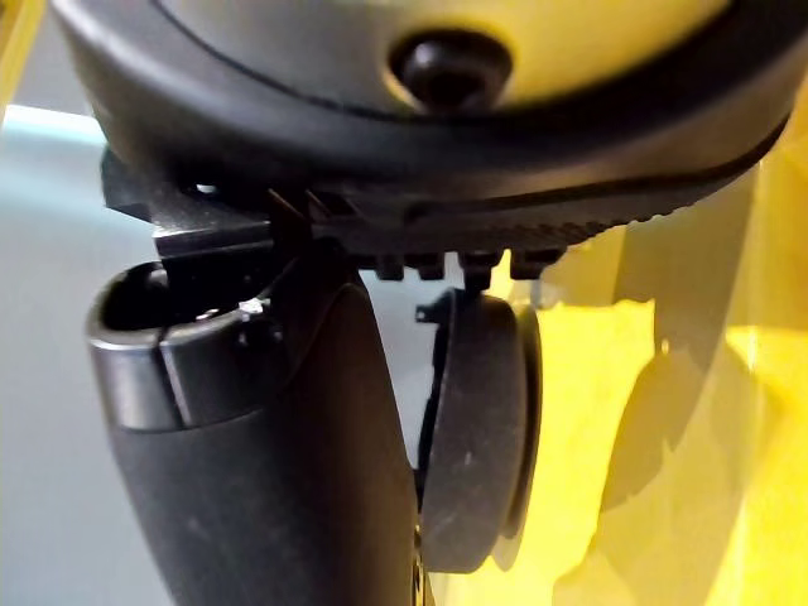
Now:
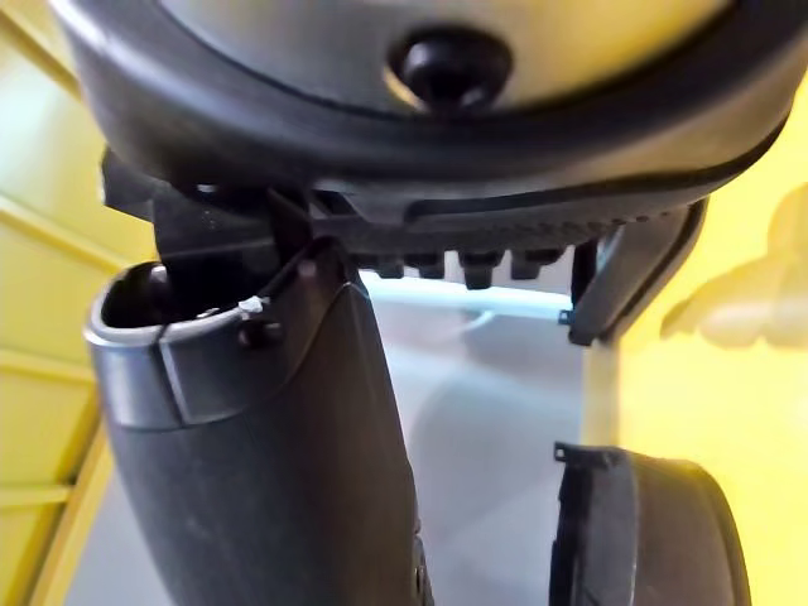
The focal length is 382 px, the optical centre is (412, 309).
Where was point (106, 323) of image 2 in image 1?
on the gripper
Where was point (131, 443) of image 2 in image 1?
on the gripper
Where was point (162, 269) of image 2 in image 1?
on the gripper
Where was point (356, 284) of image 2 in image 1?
on the gripper
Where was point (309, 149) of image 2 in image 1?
on the gripper
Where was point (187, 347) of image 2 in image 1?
on the gripper
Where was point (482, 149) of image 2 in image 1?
on the gripper
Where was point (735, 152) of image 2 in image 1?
on the gripper
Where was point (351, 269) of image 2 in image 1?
on the gripper
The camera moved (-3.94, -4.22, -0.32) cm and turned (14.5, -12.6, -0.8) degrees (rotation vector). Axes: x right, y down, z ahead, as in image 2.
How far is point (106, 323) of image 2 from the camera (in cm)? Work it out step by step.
In image 1: it moves with the camera, so can't triangulate
Estimated depth: about 5.7 cm
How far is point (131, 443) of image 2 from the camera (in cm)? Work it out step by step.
In image 1: it moves with the camera, so can't triangulate
Estimated depth: about 5.5 cm
